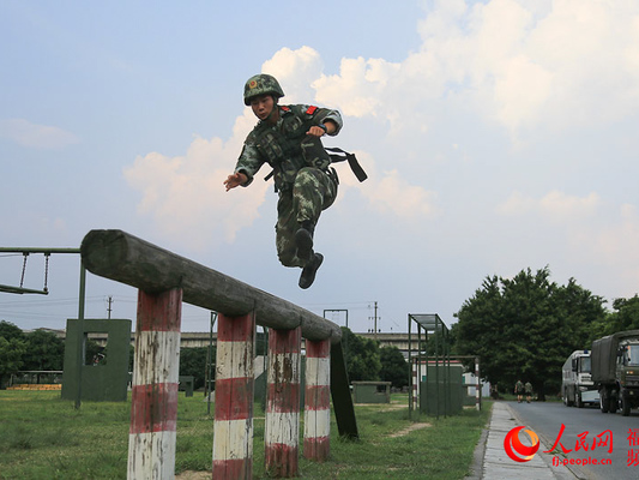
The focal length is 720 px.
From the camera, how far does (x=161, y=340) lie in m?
3.28

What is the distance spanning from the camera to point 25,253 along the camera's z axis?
15.3 metres

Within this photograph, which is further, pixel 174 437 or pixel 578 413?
pixel 578 413

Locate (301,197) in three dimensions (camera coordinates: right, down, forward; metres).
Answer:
(-0.13, -0.30, 5.12)

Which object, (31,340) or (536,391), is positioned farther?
(31,340)

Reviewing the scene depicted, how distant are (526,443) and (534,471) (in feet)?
13.5

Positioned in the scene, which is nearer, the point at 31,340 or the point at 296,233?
the point at 296,233

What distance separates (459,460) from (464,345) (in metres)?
49.0

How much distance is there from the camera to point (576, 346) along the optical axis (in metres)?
52.7

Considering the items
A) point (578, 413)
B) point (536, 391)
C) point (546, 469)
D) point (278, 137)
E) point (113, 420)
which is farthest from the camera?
point (536, 391)

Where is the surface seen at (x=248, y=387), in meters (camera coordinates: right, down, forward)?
(-0.44, 0.91, 4.48)

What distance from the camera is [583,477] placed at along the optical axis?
7279 millimetres

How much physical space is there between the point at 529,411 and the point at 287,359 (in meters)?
23.4

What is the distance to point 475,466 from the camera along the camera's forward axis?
24.4 feet

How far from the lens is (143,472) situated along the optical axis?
3198mm

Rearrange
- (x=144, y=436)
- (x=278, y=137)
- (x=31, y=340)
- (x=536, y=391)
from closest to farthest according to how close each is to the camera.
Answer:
(x=144, y=436)
(x=278, y=137)
(x=536, y=391)
(x=31, y=340)

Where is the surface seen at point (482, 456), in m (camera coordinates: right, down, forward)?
(1.93, 2.56, 8.57)

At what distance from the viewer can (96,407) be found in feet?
56.0

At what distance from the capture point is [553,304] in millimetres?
55392

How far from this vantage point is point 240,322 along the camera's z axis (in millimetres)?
4567

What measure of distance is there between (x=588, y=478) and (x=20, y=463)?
17.8ft

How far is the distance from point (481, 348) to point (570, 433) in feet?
134

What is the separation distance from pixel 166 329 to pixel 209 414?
12299 mm
